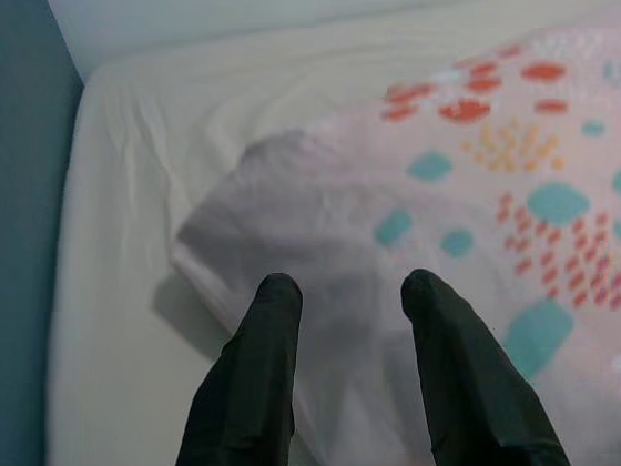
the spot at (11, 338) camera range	36.4 cm.
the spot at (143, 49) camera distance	88.1 cm.
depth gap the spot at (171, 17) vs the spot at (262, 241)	55.6 cm.
